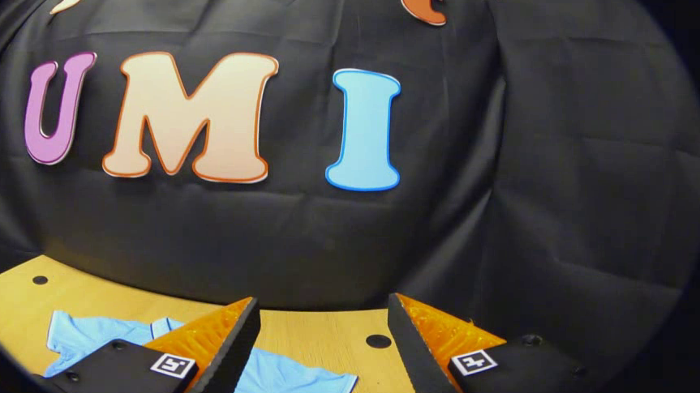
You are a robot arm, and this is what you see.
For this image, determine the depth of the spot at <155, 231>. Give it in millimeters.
It's roughly 427 mm from the lens.

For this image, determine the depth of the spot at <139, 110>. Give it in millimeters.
It's roughly 352 mm from the lens.

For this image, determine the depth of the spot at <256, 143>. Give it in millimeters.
It's roughly 469 mm from the lens.

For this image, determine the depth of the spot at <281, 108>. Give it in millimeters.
It's roughly 481 mm from the lens.

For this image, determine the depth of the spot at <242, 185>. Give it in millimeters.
It's roughly 472 mm from the lens.

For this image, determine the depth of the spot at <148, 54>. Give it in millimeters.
It's roughly 330 mm from the lens.

